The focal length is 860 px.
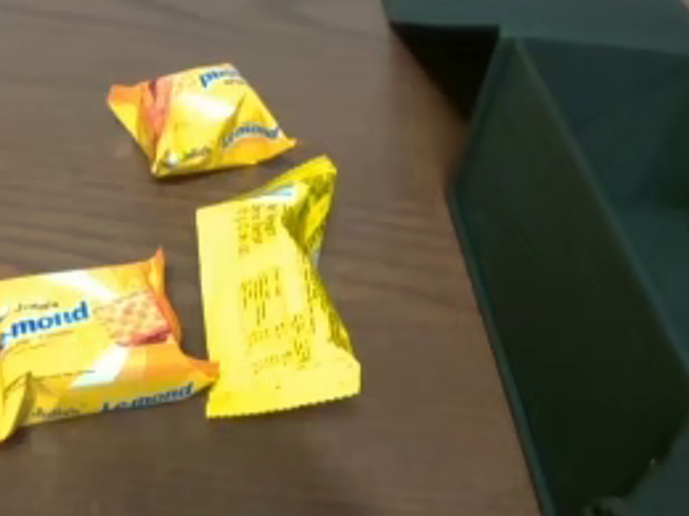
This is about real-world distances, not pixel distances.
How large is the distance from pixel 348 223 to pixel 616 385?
148 mm

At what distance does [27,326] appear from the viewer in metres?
0.265

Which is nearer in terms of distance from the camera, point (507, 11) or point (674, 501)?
point (674, 501)

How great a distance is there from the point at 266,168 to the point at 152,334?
0.137 m

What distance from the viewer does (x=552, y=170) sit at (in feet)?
1.011

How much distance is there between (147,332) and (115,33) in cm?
24.5

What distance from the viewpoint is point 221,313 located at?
29.4 centimetres

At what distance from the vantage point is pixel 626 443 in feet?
0.818

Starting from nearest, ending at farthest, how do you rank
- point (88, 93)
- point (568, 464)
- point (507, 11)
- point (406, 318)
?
point (568, 464)
point (406, 318)
point (88, 93)
point (507, 11)

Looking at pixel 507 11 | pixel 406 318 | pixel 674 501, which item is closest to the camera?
pixel 674 501

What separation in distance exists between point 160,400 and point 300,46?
0.855ft

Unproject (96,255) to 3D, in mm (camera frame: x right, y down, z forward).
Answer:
(-99, -1, 332)

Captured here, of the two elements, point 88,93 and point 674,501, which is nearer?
point 674,501

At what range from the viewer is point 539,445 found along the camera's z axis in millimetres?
300

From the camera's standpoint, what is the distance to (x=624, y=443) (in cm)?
25.1

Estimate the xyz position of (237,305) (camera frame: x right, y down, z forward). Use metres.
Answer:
(-0.037, 0.016, 0.294)

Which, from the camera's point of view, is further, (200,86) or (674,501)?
(200,86)

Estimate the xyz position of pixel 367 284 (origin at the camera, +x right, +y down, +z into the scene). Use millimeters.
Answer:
(7, 10, 350)

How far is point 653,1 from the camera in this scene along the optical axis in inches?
23.40

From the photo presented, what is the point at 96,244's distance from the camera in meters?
0.335

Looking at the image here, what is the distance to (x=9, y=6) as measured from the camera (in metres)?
0.463

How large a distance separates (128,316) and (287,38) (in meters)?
0.258

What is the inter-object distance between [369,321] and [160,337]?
90 millimetres
